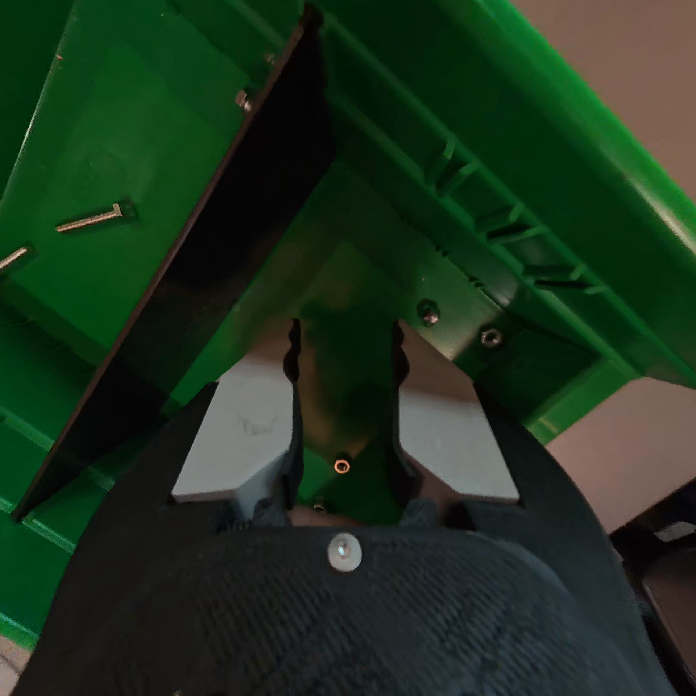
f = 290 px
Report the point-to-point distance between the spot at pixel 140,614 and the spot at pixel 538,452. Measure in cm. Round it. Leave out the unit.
8
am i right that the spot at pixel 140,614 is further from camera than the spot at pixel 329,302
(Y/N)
N.
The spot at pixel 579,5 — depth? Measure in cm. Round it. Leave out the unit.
12
